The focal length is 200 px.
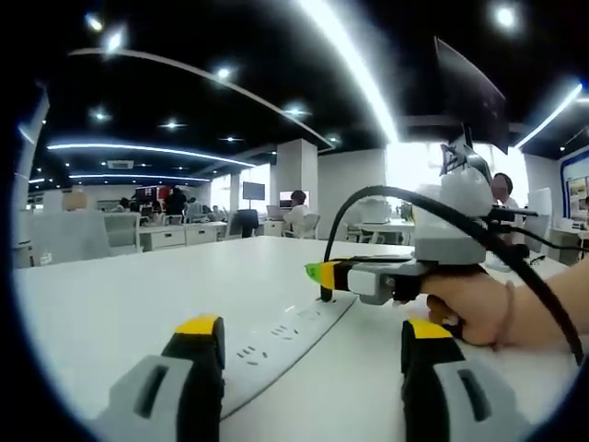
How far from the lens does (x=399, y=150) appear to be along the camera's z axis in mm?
4249

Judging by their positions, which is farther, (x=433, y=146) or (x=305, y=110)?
(x=433, y=146)

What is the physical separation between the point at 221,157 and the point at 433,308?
6.070 metres

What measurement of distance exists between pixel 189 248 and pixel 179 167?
638.2cm

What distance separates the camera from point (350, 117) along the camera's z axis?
3.459 meters

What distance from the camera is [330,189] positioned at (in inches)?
214.23

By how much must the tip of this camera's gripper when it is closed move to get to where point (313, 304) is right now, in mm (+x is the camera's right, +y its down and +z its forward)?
(8, 44, 101)

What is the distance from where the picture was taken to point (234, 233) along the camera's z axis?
2165mm

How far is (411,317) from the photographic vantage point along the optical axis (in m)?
0.176

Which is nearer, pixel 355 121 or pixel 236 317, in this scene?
pixel 236 317

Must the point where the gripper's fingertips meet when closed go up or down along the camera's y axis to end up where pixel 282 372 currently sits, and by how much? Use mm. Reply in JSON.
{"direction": "down", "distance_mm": 53}

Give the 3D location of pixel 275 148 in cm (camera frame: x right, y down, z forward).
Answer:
(-94.9, -219.9, 511.9)

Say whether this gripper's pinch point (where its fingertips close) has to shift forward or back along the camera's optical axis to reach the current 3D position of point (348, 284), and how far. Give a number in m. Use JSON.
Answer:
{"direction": "forward", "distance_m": 0.048}

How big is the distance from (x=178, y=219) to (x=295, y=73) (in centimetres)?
280.9

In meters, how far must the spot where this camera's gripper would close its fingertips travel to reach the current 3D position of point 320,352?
0.055

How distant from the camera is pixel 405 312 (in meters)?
0.188

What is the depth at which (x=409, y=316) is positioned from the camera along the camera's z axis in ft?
0.584

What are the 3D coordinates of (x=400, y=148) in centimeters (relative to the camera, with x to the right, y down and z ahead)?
(230.1, -196.3, 422.7)

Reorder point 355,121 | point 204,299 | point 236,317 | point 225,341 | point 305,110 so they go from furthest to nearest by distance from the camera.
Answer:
point 355,121 → point 305,110 → point 204,299 → point 236,317 → point 225,341

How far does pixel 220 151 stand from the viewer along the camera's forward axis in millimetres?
4826

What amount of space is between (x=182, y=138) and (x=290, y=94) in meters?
2.938

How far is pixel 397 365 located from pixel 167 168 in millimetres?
7114

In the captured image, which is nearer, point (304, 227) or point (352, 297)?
point (352, 297)

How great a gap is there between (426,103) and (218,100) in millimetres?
3706

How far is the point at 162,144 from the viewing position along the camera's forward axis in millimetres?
3588

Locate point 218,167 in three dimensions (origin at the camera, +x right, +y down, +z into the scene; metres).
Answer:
(-2.909, -1.912, 5.546)

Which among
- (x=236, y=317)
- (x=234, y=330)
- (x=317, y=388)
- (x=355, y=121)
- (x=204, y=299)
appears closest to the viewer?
(x=317, y=388)
